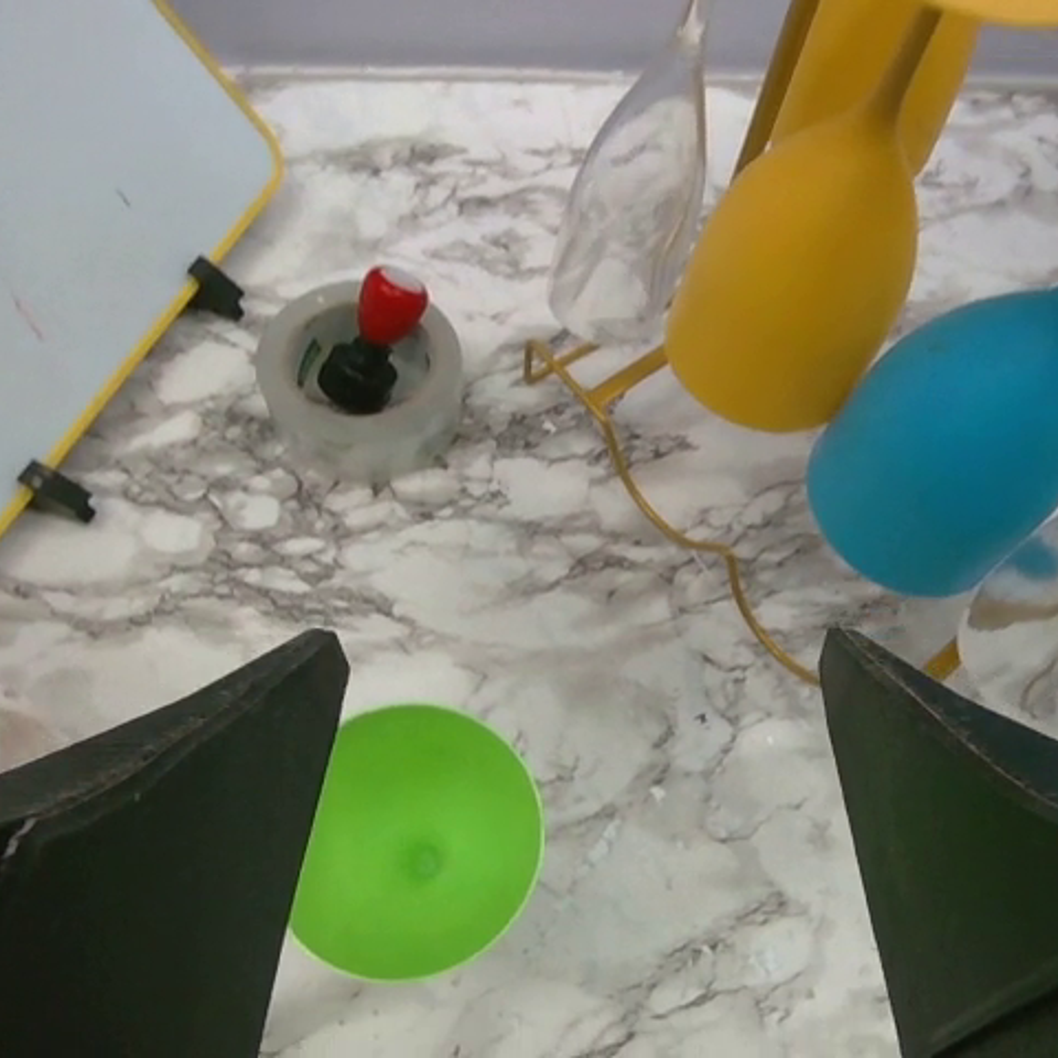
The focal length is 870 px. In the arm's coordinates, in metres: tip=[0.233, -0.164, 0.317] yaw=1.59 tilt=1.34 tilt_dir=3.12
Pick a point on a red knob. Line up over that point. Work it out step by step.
Red knob: at (391, 307)
Where the gripper would land: (520, 799)
Gap right in the image ≈ -0.076 m
Gap up in the image ≈ 0.265 m
Image right, in the arm's axes = (cos(yaw), sin(yaw)) = (cos(1.59), sin(1.59)) = (-0.019, 1.000)
Image up, in the arm's axes = (-sin(yaw), cos(yaw)) = (-1.000, -0.019)
Move = gap right × image right + gap up × image up = -0.076 × (-0.019, 1.000) + 0.265 × (-1.000, -0.019) = (-0.264, -0.081) m
New position = tip + move = (0.233, -0.164) + (-0.264, -0.081) = (-0.031, -0.245) m
Distance to move = √((-0.264)² + (-0.081)²) = 0.276 m
Lined up already (within 0.02 m)? 0.276 ≥ 0.02, so no
